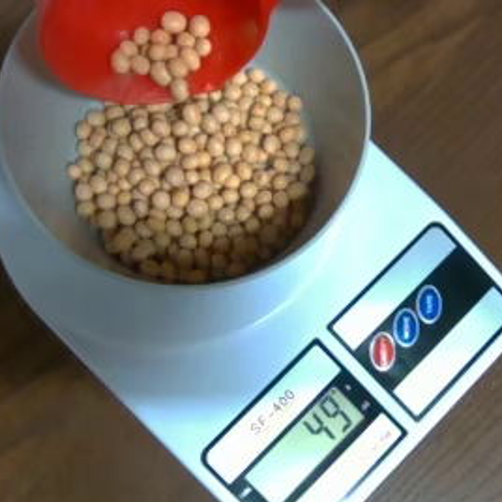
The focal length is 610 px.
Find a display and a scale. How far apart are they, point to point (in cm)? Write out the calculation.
Display: at (332, 418), depth ≈ 24.9 cm
Scale: at (291, 401), depth ≈ 24.7 cm
Gap in the image plane ≈ 1.8 cm
Depth gap = 24.9 − 24.7 = 0.2 cm
Straight-line distance = √(gap in the image plane² + depth gap²) = √(1.8² + 0.2²) = 1.8 cm
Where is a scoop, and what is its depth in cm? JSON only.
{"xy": [87, 27], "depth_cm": 19.0}
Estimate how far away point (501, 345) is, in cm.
26.4
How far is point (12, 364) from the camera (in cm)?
26.0
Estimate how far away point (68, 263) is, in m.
0.20
